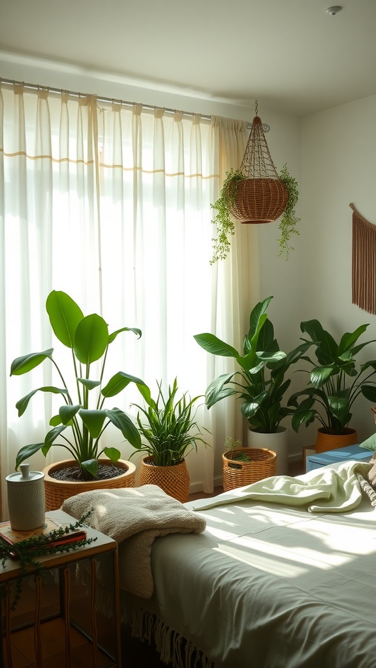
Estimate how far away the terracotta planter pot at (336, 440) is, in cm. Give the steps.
Opposite edges: (316, 441), (357, 440)
Physical size ~ 29.7 cm
Size in pixels = sqrt((357 - 316)**2 + (441 - 440)**2) = 41 px
Focal length ~ 620 px
Depth = focal length * physical size / size in pixels = 620 * 29.7 / 41 = 449.1 cm
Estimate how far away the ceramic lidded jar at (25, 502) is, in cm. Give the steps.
Opposite edges: (25, 464), (26, 531)
Physical size ~ 23.7 cm
Size in pixels = sqrt((26 - 25)**2 + (531 - 464)**2) = 67 px
Depth = focal length * physical size / size in pixels = 620 * 23.7 / 67 = 219.3 cm
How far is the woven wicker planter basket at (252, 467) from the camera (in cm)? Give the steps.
Opposite edges: (222, 472), (276, 457)
Physical size ~ 37.5 cm
Size in pixels = sqrt((276 - 222)**2 + (472 - 457)**2) = 56 px
Depth = focal length * physical size / size in pixels = 620 * 37.5 / 56 = 415.2 cm
